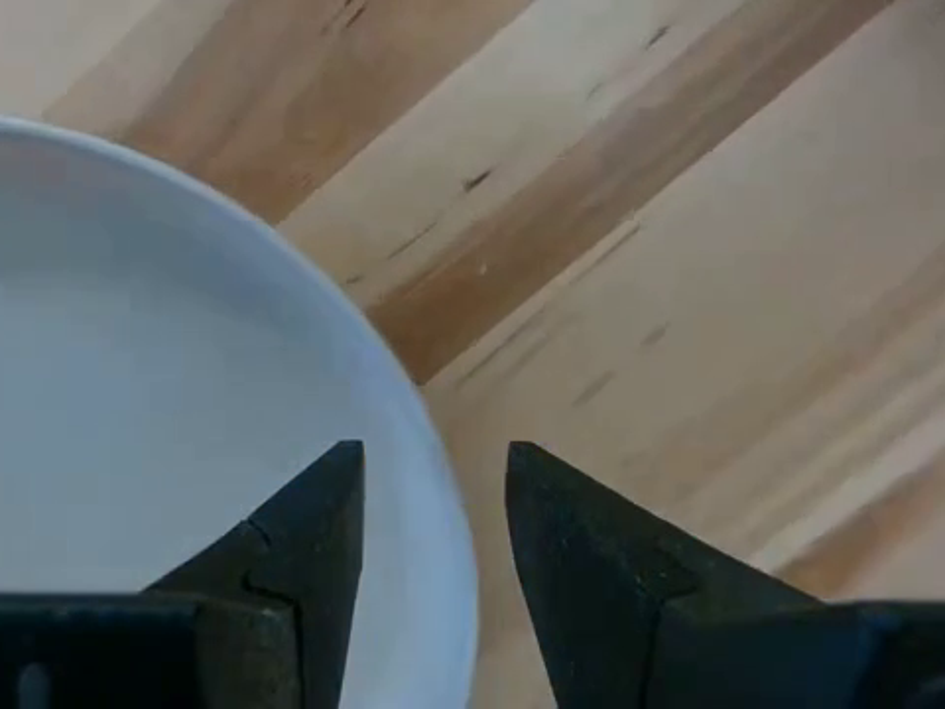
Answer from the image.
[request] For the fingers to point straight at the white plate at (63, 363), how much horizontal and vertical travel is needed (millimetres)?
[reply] Jog 76 millimeters left and 11 millimeters up.
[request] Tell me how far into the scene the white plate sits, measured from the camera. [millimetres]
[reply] Its depth is about 129 millimeters.
